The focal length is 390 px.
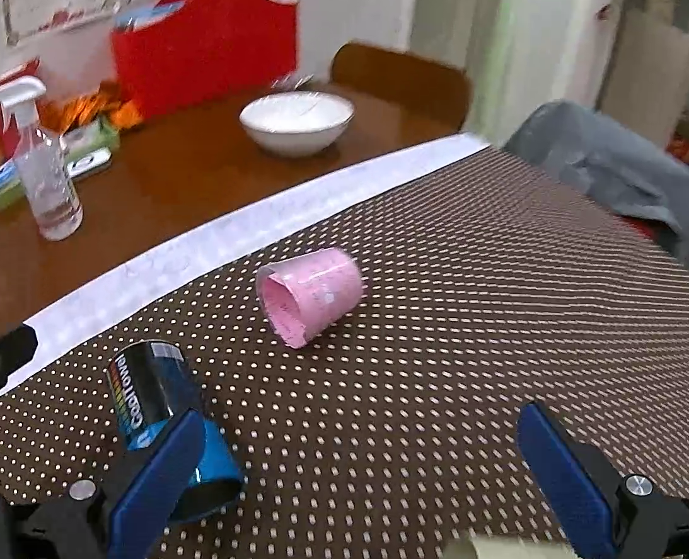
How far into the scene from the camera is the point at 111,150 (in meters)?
0.585

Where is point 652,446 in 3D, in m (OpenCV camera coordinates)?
(0.281, 0.150, 0.248)

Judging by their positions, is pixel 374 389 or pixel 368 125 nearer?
pixel 374 389

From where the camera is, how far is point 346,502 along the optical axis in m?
0.230

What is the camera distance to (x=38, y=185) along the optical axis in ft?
1.197

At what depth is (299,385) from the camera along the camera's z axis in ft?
0.960

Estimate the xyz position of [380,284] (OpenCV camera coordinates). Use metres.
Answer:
(0.035, 0.005, 0.376)

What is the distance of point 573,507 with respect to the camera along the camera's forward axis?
68 millimetres

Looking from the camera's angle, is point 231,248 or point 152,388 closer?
point 152,388

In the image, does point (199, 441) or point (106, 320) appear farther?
point (106, 320)

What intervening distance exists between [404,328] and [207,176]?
0.355 m

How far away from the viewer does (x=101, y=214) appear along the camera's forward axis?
0.449 meters

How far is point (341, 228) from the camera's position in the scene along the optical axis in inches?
17.11

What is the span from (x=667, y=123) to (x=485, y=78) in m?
1.966

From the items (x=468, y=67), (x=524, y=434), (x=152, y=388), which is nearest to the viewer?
(x=524, y=434)

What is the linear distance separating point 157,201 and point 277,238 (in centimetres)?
19.2

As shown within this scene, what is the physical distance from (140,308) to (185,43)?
59.5cm

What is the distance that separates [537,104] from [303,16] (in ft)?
4.959

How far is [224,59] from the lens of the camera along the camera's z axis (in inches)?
27.98

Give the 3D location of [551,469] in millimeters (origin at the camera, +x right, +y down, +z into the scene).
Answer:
(54, 49, 82)

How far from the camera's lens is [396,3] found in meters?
1.156

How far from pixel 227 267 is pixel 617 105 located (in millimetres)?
3676

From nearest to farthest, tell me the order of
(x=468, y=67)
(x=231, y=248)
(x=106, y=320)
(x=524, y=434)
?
(x=524, y=434) → (x=106, y=320) → (x=231, y=248) → (x=468, y=67)
